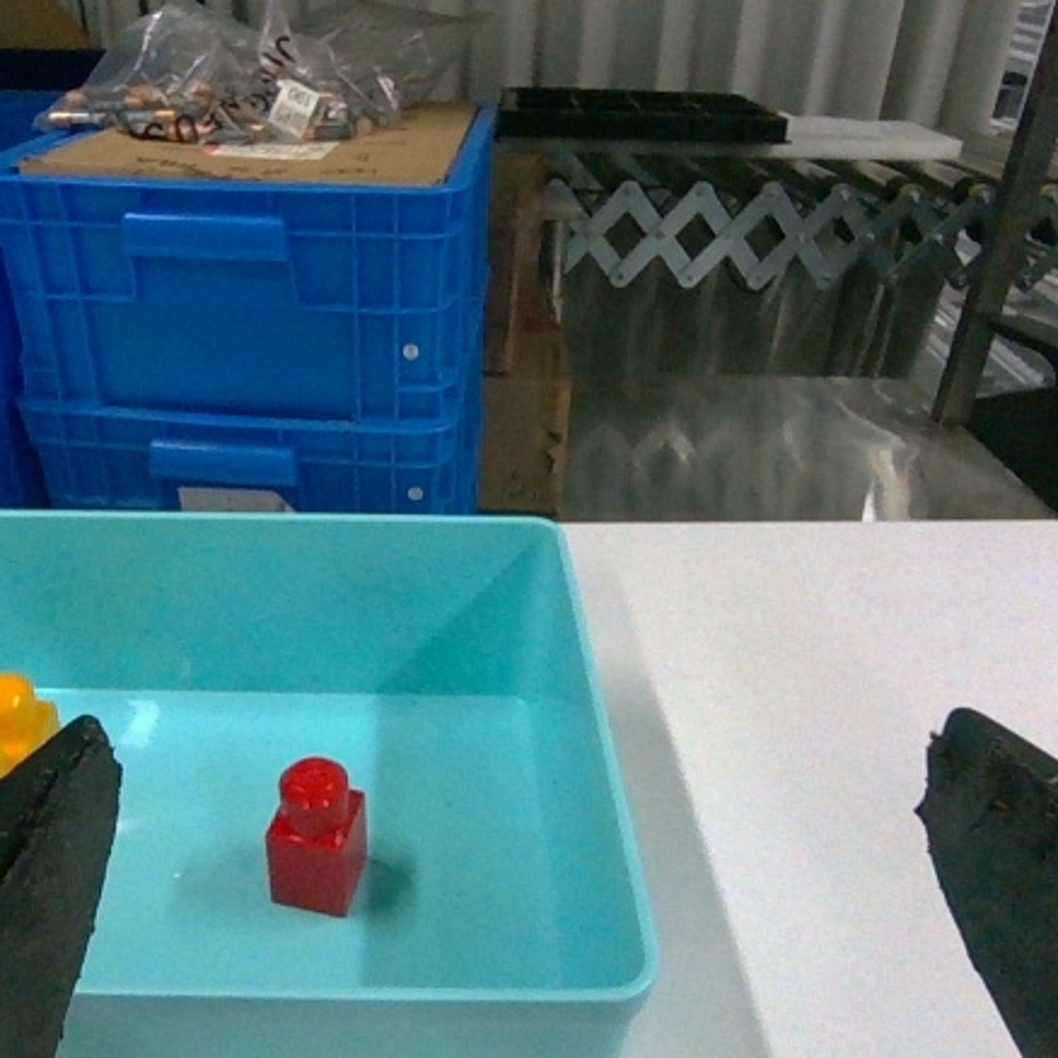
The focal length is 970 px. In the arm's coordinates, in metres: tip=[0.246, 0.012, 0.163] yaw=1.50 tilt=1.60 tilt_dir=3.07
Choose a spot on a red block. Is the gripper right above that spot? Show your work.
Red block: at (317, 836)
Where the gripper would land: below the image
Gap right in the image ~ -0.045 m
Gap up in the image ~ 0.174 m
Image right, in the arm's axes = (cos(yaw), sin(yaw)) = (cos(1.50), sin(1.50)) = (0.071, 0.997)
Image up, in the arm's axes = (-sin(yaw), cos(yaw)) = (-0.997, 0.071)
Move = gap right * image right + gap up * image up = -0.045 * (0.071, 0.997) + 0.174 * (-0.997, 0.071) = (-0.177, -0.033) m
New position = tip + move = (0.246, 0.012) + (-0.177, -0.033) = (0.069, -0.021) m
Length of the move = sqrt((-0.177)**2 + (-0.033)**2) = 0.180 m
Lined up (within 0.02 m)? 0.180 >= 0.02, so no
